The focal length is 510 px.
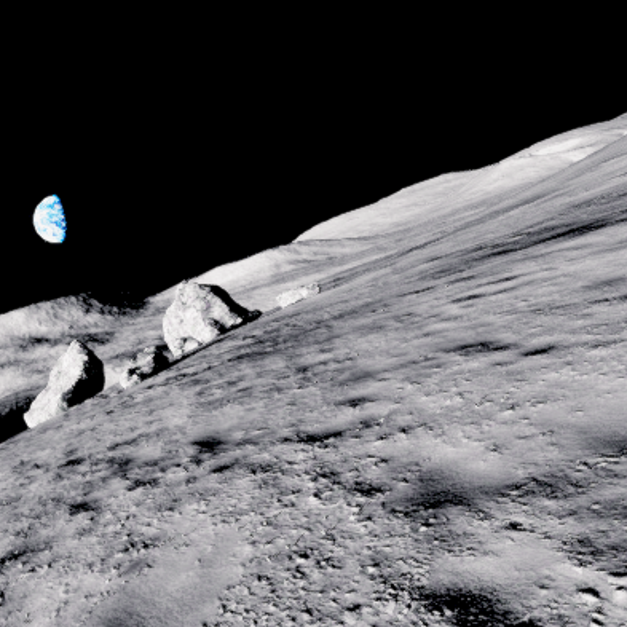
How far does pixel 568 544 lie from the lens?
3.14m

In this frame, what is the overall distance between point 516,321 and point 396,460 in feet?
13.3

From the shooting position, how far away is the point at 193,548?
4.56 m

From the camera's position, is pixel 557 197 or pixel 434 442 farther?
pixel 557 197

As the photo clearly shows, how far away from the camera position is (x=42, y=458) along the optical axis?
12136mm

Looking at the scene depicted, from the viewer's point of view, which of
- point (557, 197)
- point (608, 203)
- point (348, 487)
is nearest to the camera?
point (348, 487)

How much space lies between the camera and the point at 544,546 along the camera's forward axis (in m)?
3.19

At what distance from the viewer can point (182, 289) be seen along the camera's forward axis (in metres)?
42.8

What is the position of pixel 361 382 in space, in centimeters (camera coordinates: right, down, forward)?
(70, 107, 781)

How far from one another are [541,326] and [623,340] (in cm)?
155

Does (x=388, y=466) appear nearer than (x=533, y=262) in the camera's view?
Yes

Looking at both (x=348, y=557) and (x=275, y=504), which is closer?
(x=348, y=557)

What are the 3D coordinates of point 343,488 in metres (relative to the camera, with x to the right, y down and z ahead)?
(0.26, 1.64, 4.71)

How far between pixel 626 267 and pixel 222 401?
7.45 metres

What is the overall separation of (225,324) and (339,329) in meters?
29.5

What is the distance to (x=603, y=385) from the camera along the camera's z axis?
4.98 m

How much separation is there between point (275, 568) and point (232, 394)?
6602 mm

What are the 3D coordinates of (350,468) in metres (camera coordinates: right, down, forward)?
(0.35, 1.56, 5.07)

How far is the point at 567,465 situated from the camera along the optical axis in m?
3.94

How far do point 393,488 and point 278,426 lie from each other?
115 inches

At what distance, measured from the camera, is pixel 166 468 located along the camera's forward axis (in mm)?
7146

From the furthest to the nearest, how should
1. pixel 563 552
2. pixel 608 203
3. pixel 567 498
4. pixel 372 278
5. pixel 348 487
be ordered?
pixel 372 278
pixel 608 203
pixel 348 487
pixel 567 498
pixel 563 552

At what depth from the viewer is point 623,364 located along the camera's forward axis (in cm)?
526
